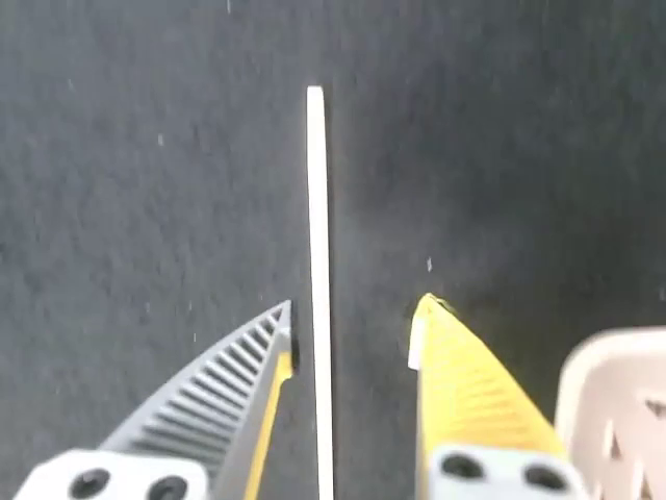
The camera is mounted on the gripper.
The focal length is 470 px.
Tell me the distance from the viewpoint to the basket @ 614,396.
6.5 in or so.

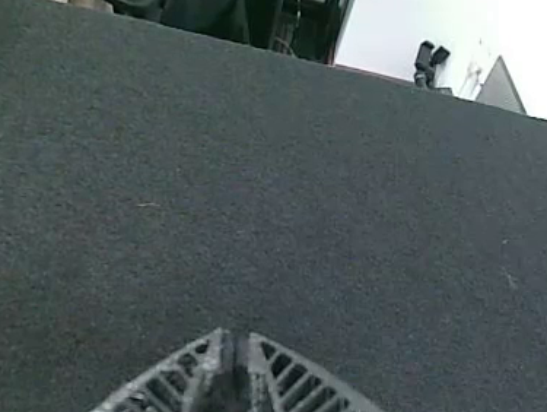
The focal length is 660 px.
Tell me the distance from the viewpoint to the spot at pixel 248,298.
11.9 in or so.

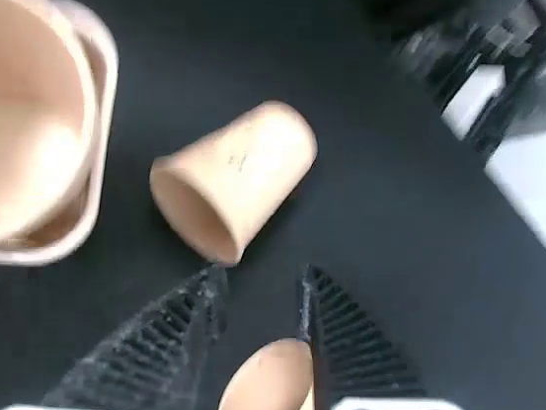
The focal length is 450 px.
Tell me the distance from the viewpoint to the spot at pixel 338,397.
3.4 in or so.

